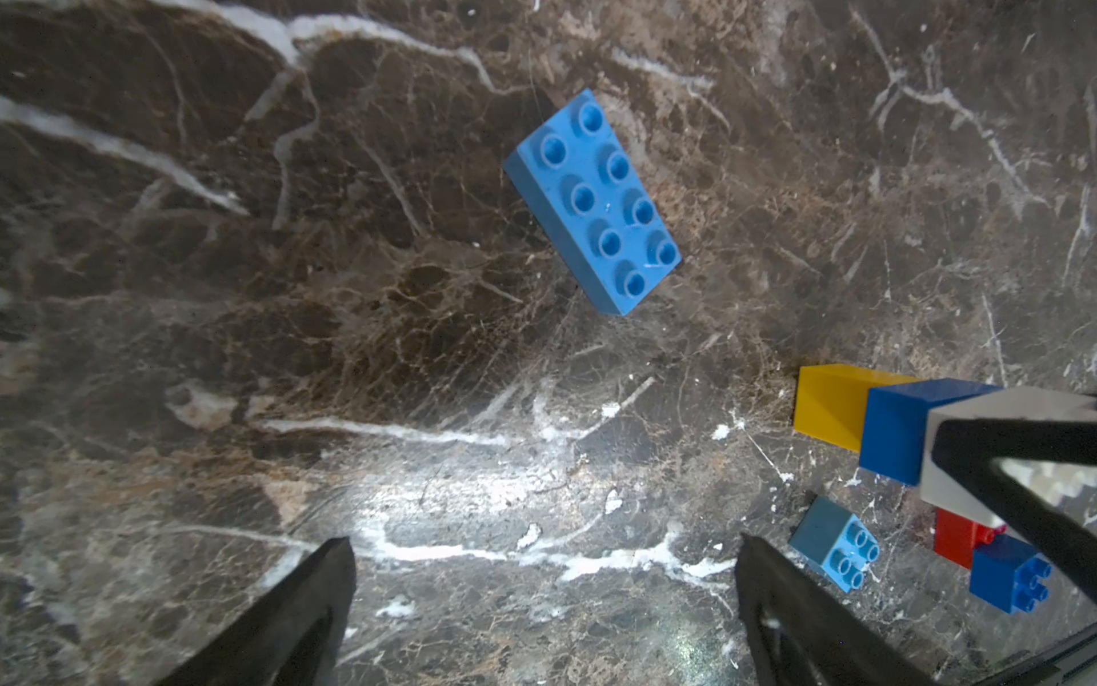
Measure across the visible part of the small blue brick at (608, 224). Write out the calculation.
True size ≈ 6.1 cm
Edges: (543, 124), (651, 289)
Size in pixels = √((651 - 543)² + (289 - 124)²) = 197 px
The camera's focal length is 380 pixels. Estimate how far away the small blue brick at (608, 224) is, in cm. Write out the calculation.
Depth = focal length × true size / size in pixels = 380 × 6.1 / 197 = 11.8 cm
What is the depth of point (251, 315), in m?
0.11
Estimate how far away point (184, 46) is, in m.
0.10
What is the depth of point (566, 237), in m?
0.13
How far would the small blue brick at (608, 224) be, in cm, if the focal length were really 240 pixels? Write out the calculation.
Depth = focal length × true size / size in pixels = 240 × 6.1 / 197 = 7.4 cm
